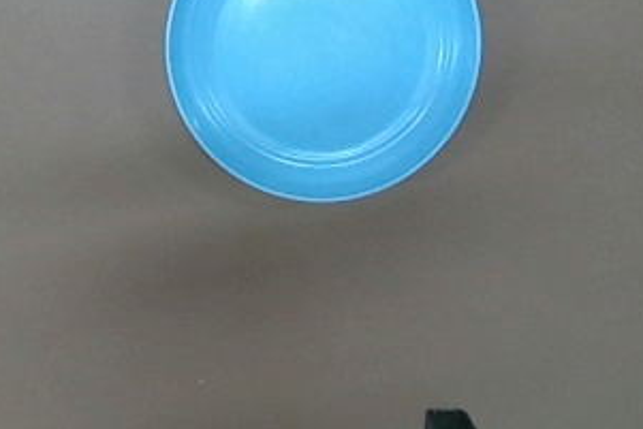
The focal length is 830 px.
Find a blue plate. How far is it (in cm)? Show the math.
Location: (325, 16)
Opposite edges: (167, 45), (479, 45)
Apparent size = 479 - 167 = 312 px
Real size ≈ 19.5 cm
Distance from the camera = focal length × real size / apparent size = 830 × 19.5 / 312 = 51.9 cm
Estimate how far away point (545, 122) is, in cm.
54.9
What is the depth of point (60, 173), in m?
0.563
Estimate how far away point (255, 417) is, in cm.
59.1
